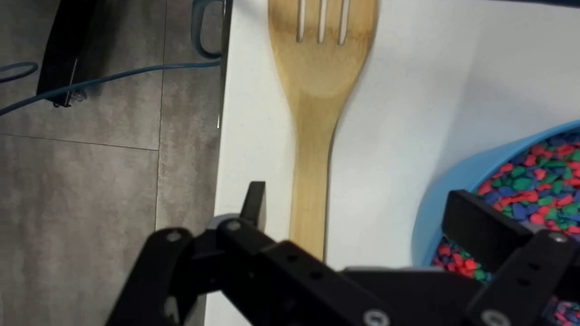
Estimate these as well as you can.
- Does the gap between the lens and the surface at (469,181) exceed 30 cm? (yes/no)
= no
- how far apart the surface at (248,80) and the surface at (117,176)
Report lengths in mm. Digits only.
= 1012
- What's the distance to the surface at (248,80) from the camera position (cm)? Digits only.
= 19.2
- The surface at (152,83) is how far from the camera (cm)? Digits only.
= 100.3
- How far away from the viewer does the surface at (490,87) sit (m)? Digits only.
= 0.211
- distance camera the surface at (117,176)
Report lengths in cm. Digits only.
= 105.0
